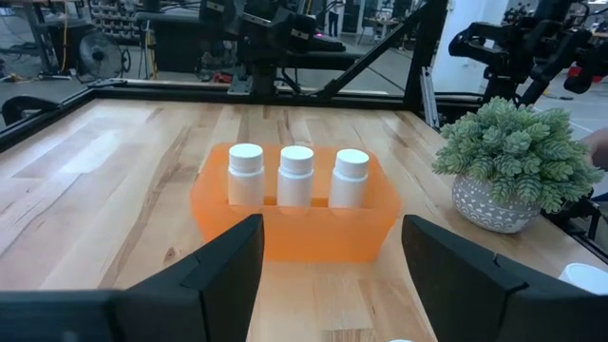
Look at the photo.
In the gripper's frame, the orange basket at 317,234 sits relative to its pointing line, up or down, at 8.6 cm down.
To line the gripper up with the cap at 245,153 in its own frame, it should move 7.3 cm to the left and 3.2 cm down.
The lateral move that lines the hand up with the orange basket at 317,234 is 0.1 cm to the left.
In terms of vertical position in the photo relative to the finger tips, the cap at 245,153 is further up.
